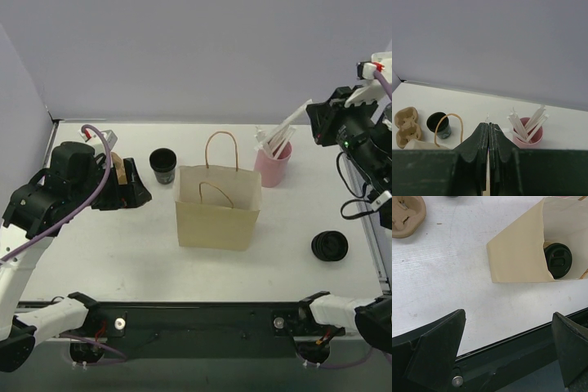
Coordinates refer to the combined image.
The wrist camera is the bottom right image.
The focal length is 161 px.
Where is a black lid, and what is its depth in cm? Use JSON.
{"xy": [558, 261], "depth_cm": 39.6}
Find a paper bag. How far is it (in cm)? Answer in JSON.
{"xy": [518, 257], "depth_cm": 28.2}
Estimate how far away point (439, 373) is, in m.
0.10
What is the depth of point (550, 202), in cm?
22.3
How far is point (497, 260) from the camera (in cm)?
38.3
